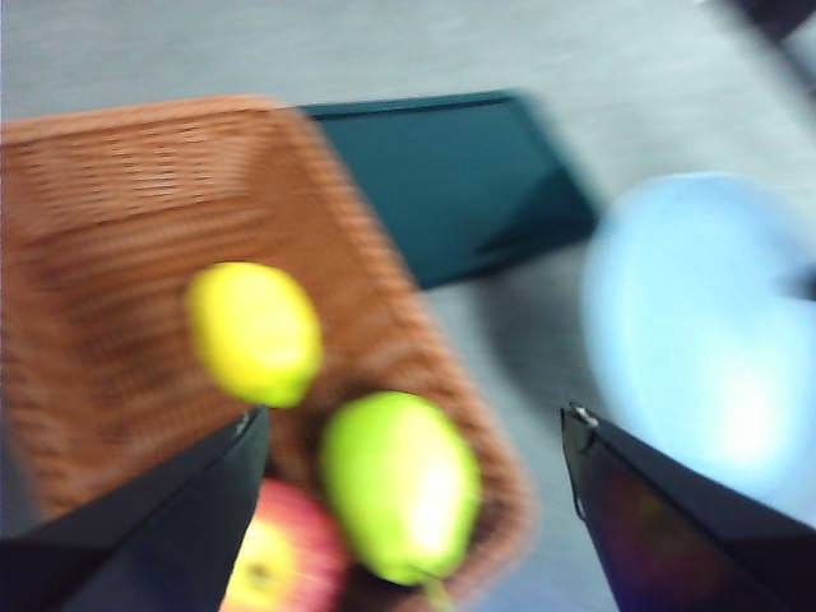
* **fingertips nearer the brown wicker basket at (x=103, y=230) or the lemon at (x=256, y=332):** The lemon
